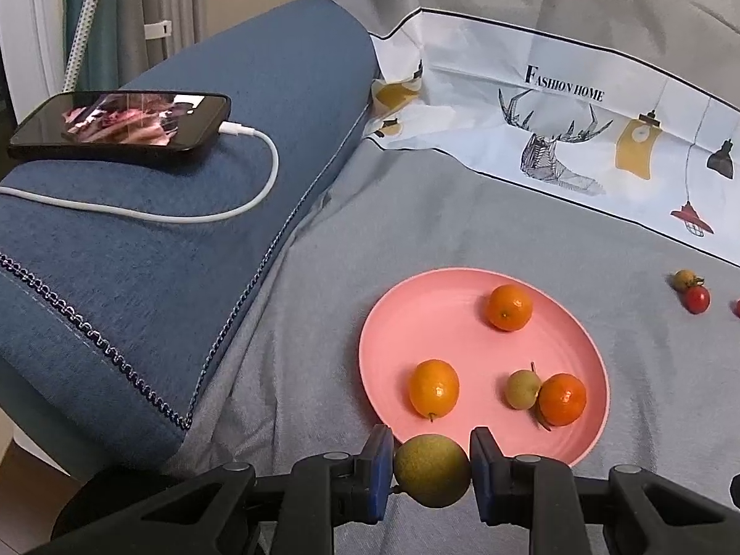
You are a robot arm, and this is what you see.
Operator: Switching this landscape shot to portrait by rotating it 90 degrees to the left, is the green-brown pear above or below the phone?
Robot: Above
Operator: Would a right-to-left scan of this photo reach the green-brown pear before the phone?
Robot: Yes
